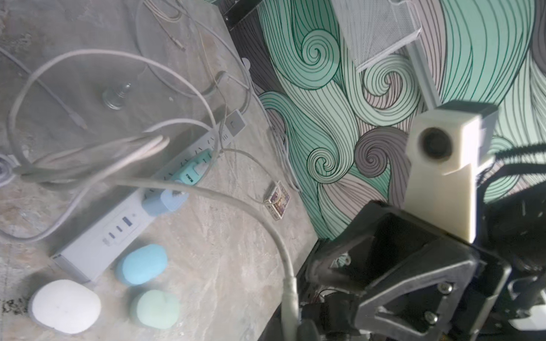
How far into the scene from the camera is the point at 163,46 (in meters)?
0.521

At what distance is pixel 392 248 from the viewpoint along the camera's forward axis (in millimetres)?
184

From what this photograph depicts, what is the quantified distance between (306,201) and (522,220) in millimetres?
669

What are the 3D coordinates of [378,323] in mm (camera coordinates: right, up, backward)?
(60, -81, -131)

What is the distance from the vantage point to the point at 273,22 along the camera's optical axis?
0.765 metres

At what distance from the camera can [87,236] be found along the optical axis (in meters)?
0.284

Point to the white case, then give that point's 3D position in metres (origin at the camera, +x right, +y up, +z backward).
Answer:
[65, 305], at (-0.208, -0.128, -0.253)

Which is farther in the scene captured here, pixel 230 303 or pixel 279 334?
pixel 230 303

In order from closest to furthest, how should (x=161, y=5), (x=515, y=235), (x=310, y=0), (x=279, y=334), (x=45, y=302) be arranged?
(x=279, y=334) < (x=515, y=235) < (x=45, y=302) < (x=161, y=5) < (x=310, y=0)

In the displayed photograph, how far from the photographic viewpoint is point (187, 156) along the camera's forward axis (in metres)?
0.435

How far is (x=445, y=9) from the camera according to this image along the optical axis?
0.574 m

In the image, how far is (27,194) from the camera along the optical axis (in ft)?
0.930

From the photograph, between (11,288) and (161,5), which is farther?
(161,5)

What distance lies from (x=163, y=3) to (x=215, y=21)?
0.174 metres

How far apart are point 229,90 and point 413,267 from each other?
0.599 metres

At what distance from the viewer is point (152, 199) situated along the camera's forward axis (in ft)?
1.098

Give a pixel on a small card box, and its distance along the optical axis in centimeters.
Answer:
(277,200), 62.7 centimeters

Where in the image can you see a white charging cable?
[288, 299]

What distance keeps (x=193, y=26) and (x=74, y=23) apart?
277mm

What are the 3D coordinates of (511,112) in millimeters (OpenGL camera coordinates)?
(552, 125, -553)
